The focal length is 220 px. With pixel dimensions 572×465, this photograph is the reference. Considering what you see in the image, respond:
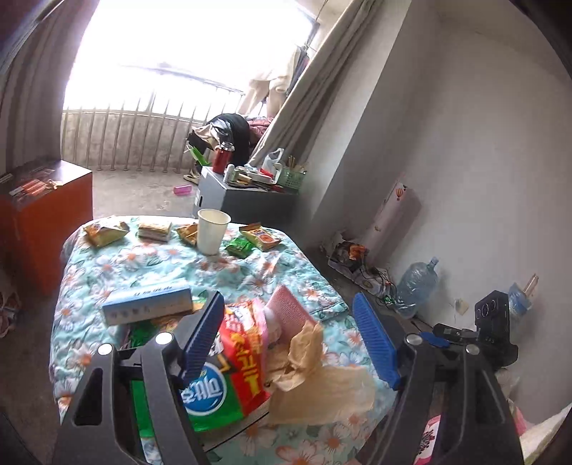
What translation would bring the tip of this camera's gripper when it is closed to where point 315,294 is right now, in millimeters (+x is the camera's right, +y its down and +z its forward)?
(67, 88, 361)

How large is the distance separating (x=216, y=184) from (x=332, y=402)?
44.97 inches

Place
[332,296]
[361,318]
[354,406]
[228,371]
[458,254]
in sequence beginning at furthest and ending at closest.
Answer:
[458,254], [332,296], [354,406], [228,371], [361,318]

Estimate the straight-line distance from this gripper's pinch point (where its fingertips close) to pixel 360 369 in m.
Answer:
0.19

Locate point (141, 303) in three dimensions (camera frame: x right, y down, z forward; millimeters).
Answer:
(-185, 80, 228)

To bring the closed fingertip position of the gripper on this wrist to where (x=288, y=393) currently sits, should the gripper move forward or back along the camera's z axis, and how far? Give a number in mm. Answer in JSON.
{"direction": "forward", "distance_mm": 101}

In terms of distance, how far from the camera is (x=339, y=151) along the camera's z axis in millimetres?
1340

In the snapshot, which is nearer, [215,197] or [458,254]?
[215,197]

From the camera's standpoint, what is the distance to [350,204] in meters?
1.72

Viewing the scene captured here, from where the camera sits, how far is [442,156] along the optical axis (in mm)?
1306

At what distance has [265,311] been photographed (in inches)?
12.27

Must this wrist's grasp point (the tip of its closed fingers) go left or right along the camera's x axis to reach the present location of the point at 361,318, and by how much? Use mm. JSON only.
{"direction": "right", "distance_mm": 38}

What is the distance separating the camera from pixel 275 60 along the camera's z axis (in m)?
1.53

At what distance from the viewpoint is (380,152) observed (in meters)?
1.54

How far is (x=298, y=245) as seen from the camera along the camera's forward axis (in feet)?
5.39

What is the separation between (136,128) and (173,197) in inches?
33.87

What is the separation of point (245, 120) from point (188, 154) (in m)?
0.85

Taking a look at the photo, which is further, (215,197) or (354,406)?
(215,197)

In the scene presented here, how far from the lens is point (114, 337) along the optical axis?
0.22 metres

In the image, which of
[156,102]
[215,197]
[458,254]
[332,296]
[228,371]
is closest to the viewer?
[228,371]

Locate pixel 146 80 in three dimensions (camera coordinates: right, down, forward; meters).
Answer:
(-1.243, -1.429, 1.264)

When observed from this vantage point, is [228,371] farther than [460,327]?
No

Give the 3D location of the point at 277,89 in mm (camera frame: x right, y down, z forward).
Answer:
(-76, -1346, 1630)

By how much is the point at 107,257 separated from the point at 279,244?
0.44 m

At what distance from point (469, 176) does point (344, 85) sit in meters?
1.15

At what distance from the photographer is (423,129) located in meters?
1.37

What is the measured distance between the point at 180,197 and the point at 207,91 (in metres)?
1.12
